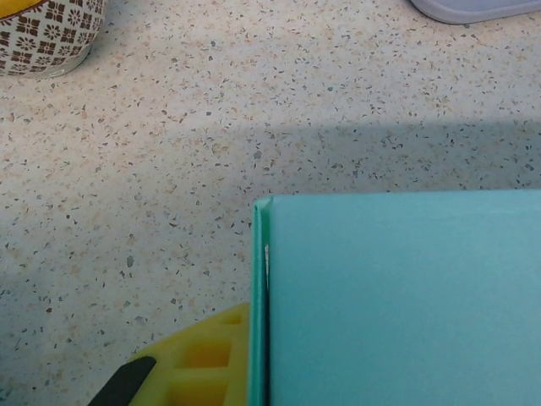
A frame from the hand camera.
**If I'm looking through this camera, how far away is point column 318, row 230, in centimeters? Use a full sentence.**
Relative to the camera, point column 318, row 230 sits at a depth of 5.7 cm.

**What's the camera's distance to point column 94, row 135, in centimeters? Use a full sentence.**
The distance between the lens and point column 94, row 135 is 18.3 cm.

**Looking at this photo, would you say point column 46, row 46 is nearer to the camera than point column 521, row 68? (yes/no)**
yes

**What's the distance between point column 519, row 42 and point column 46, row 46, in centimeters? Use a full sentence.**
Measured point to point, point column 519, row 42 and point column 46, row 46 are 27.9 cm apart.

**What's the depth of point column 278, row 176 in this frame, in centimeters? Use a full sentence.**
The photo places point column 278, row 176 at a depth of 17.8 cm.

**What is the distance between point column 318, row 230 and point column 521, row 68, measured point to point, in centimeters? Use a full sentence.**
Taking depth into account, point column 318, row 230 and point column 521, row 68 are 23.4 cm apart.

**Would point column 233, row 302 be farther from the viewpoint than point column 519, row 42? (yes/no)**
no

